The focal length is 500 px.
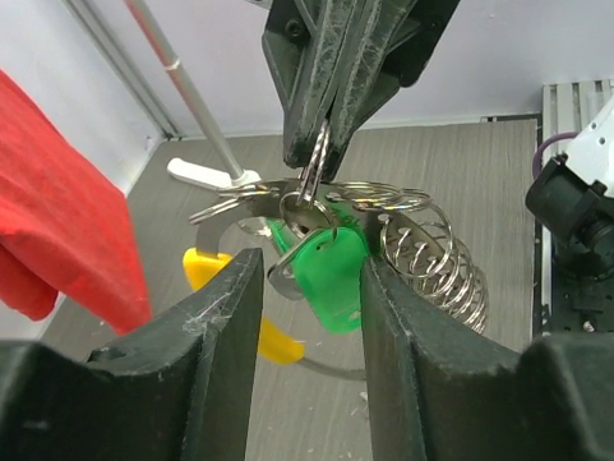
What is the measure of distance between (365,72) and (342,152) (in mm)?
21

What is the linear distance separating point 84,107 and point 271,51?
0.811m

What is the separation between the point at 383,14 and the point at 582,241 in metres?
0.416

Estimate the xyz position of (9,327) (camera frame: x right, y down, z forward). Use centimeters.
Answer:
(-45.4, 14.8, 77.2)

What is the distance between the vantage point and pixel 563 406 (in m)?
0.035

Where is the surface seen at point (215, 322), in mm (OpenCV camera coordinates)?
(-17, 17, 92)

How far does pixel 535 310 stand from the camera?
1.782ft

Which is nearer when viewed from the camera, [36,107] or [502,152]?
[36,107]

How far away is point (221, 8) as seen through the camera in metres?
0.774

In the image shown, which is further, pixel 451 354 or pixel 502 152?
pixel 502 152

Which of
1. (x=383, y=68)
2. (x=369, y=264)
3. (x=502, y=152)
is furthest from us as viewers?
(x=502, y=152)

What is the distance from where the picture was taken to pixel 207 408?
0.078 m

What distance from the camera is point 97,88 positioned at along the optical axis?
889 millimetres

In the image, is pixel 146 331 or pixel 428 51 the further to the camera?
pixel 428 51

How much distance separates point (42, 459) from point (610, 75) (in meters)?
0.831

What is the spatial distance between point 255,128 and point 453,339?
2.981ft

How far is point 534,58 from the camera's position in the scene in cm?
70.0

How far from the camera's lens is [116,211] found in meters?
0.616

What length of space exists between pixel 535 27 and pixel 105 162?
74.7cm

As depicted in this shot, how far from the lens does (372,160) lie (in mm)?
772

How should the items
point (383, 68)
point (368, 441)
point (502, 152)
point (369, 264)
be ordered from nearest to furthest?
point (369, 264), point (383, 68), point (368, 441), point (502, 152)

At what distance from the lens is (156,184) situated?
36.41 inches

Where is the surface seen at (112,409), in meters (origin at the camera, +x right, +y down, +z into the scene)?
(-0.019, 0.017, 0.050)
